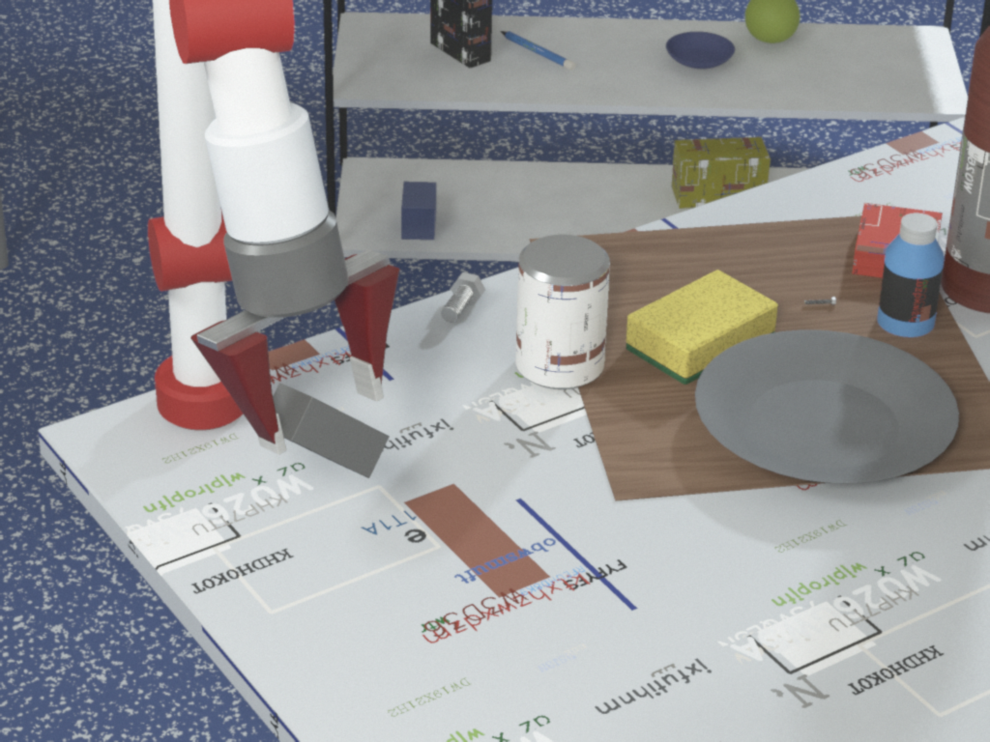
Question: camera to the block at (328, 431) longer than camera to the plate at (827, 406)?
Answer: No.

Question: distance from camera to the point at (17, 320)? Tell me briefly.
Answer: Roughly 11.4 feet from the viewpoint.

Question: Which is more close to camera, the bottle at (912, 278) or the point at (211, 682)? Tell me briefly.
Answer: I'd say the bottle at (912, 278).

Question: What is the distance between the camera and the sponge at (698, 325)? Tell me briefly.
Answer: I'd say 6.9 feet.

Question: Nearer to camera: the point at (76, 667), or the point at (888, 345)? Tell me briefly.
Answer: That's the point at (888, 345).

